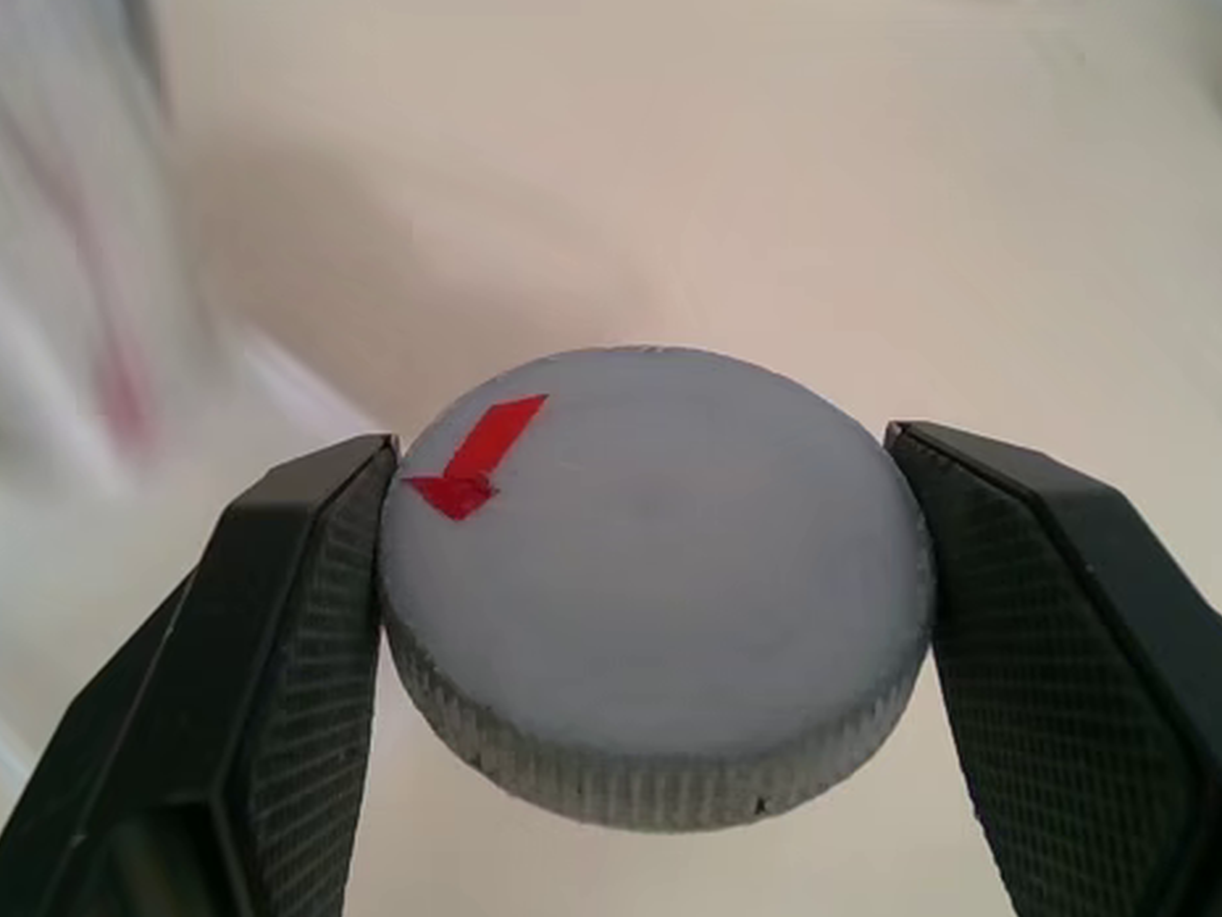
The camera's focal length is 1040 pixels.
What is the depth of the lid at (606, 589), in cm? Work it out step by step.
Actual span ≈ 4.6 cm
Opposite edges: (382, 589), (934, 589)
Span in pixels = 934 − 382 = 552 px
Depth = focal length × actual span / span in pixels = 1040 × 4.6 / 552 = 8.7 cm
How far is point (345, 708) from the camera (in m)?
0.077
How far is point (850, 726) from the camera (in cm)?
7.7
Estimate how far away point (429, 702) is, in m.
0.081
